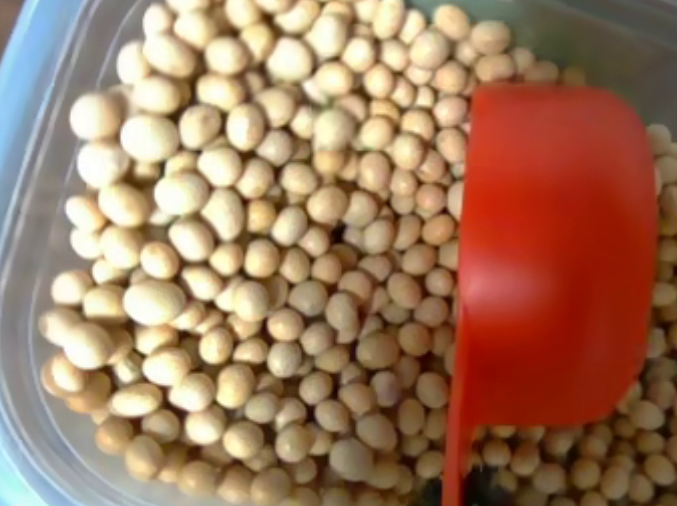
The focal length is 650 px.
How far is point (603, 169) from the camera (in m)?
0.10
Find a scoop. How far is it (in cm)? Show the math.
Position in the image: (563, 191)
Edges: (459, 306), (648, 319)
Apparent span = √((648 - 459)² + (319 - 306)²) = 189 px
True span ≈ 2.9 cm
Distance from the camera = focal length × true span / apparent span = 650 × 2.9 / 189 = 10.0 cm
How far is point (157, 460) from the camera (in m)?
0.10
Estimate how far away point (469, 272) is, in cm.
9.6
